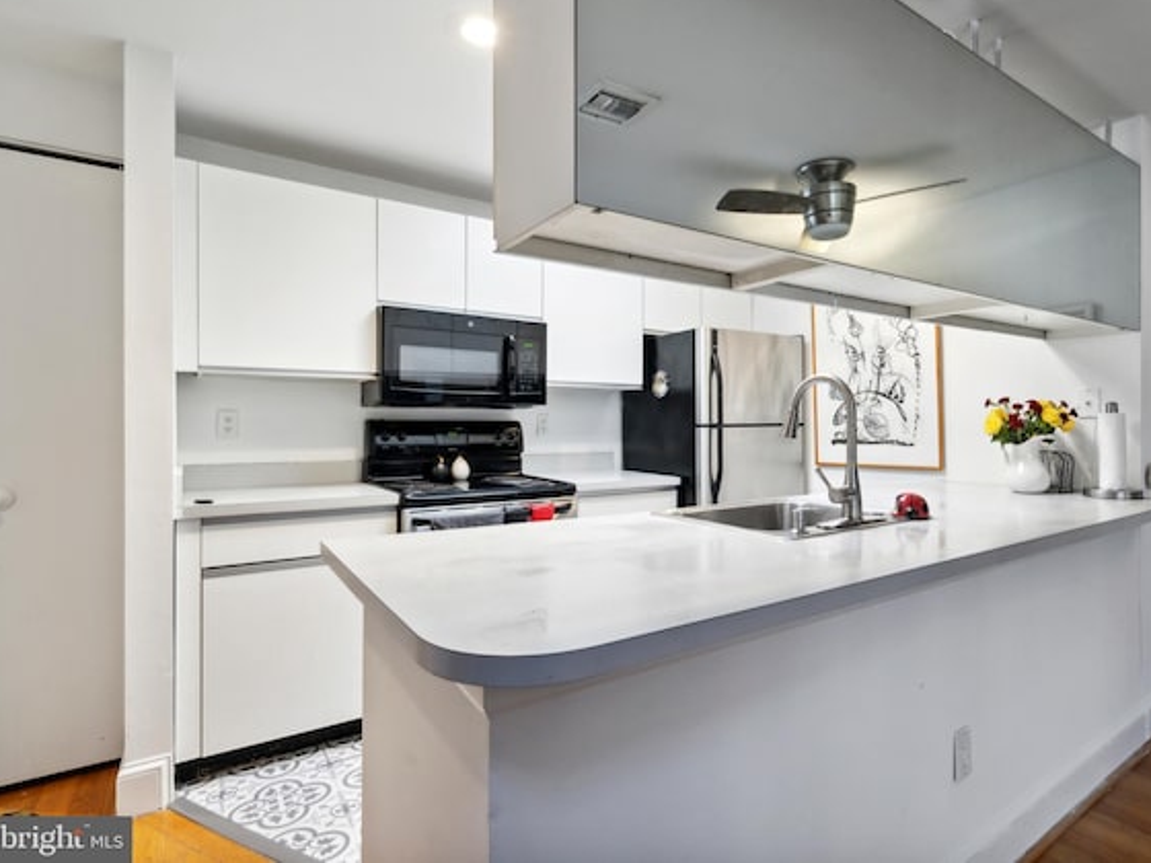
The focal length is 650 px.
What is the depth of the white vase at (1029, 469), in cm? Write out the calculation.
Edges: (1034, 437), (1034, 494)
True size: about 21.4 cm
Size in the image = 494 - 437 = 57 px
Distance = focal length * true size / size in the image = 650 * 21.4 / 57 = 244.0 cm
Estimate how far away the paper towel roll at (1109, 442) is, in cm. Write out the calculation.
Edges: (1111, 400), (1111, 493)
True size: about 33.2 cm
Size in the image = 493 - 400 = 93 px
Distance = focal length * true size / size in the image = 650 * 33.2 / 93 = 232.0 cm
